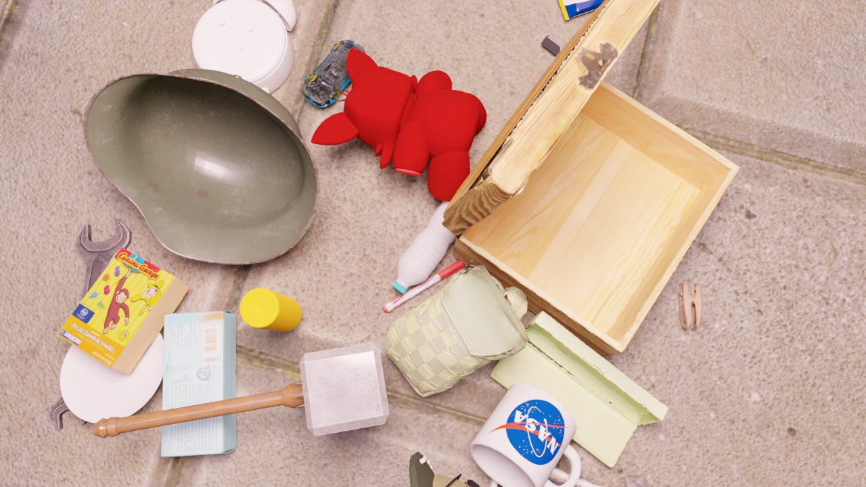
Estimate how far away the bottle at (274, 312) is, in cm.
73.2
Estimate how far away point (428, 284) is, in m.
0.797
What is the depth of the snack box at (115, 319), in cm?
76.7
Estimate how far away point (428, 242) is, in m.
0.772
